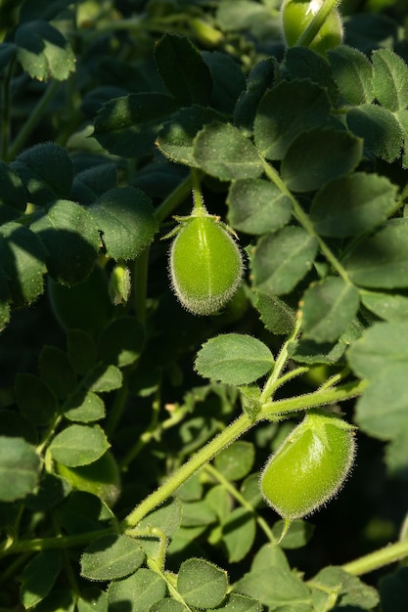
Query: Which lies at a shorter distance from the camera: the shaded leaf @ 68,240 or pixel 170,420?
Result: The shaded leaf @ 68,240.
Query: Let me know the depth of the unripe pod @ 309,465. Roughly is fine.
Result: 24 cm.
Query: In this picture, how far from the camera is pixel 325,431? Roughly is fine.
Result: 24 cm.
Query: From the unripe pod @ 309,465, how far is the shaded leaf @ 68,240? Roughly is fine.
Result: 6 cm.
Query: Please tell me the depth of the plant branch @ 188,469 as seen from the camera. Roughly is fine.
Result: 25 cm.
